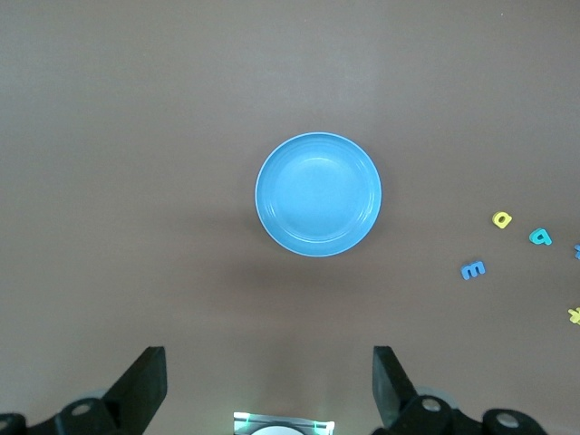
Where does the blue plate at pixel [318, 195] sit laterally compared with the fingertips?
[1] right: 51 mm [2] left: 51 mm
1
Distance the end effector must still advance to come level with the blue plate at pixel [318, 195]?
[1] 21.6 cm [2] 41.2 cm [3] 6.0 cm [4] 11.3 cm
2
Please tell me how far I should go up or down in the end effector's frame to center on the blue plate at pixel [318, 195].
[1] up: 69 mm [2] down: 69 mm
1
